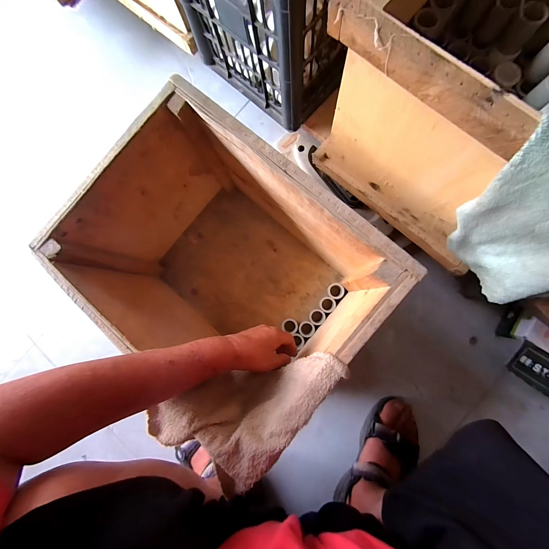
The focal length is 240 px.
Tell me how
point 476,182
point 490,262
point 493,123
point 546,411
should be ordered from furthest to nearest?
point 546,411 > point 490,262 > point 476,182 > point 493,123

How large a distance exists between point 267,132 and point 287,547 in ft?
2.251

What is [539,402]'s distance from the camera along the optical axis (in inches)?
18.42

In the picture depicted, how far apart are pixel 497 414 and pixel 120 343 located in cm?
67.3

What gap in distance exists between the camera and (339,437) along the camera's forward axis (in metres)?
0.502

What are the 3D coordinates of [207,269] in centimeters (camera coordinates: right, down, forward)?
(-15.5, -1.1, 55.7)

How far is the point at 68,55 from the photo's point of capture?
62.4cm

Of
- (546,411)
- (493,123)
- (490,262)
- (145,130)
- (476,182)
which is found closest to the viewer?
(493,123)

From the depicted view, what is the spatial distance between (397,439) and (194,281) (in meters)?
0.502

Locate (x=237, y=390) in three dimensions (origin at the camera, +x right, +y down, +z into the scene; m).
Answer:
(-0.050, 0.155, 0.323)

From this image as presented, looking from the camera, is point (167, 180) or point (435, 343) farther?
point (435, 343)

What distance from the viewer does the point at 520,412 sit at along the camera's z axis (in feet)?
1.551

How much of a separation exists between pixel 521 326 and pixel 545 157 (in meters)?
0.403

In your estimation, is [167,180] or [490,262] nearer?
[490,262]

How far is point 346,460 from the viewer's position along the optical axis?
49.4cm

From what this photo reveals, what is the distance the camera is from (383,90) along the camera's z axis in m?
0.250

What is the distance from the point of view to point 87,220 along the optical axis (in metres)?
0.336

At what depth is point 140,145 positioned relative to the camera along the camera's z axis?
1.082ft

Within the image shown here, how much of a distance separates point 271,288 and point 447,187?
13.86 inches

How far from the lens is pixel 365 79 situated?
253 mm

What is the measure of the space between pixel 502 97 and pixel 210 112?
0.291 m

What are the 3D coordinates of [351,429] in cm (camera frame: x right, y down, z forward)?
(15.8, 32.1, 50.0)
